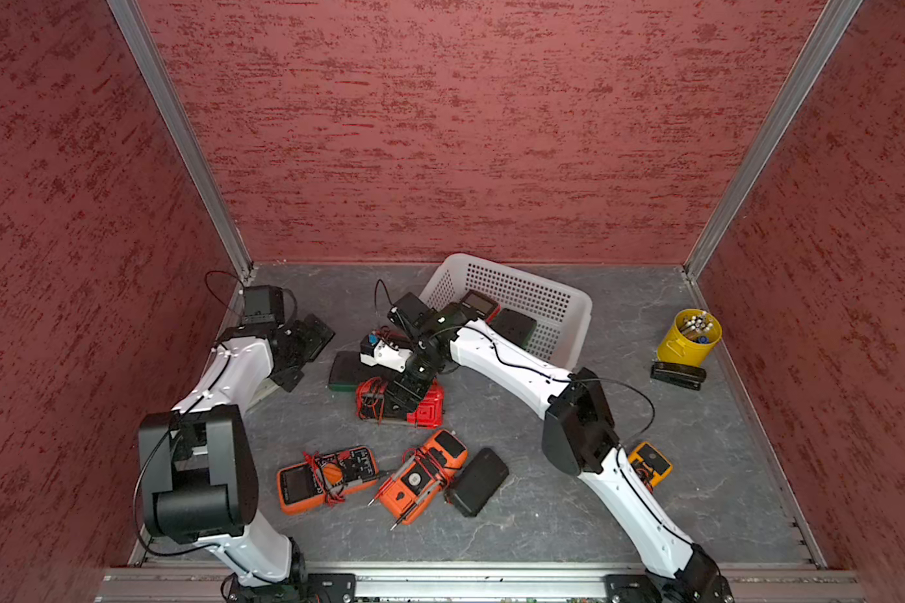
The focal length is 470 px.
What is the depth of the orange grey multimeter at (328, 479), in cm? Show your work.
Actual size: about 17.7 cm
Endpoints: (277, 493), (378, 465)
Size in pixels = sqrt((378 - 277)^2 + (493 - 465)^2) = 105 px
Distance from the camera = focal length * actual size / size in pixels = 470 * 17.7 / 105 = 79.2 cm
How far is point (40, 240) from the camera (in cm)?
64.2
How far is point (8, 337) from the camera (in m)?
0.601
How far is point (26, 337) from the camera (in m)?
0.624
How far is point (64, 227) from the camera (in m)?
0.689
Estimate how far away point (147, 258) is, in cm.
87.3
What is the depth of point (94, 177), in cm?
74.5
